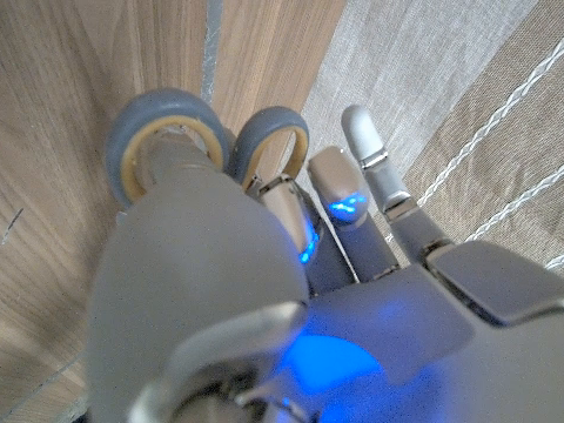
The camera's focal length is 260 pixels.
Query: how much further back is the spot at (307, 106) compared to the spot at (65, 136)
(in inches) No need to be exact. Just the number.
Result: 12
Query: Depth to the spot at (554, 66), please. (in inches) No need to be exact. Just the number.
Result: 11
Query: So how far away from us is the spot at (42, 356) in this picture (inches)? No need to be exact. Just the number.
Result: 16
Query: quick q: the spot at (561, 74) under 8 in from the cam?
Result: no
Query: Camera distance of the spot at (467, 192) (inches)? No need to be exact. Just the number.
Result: 16
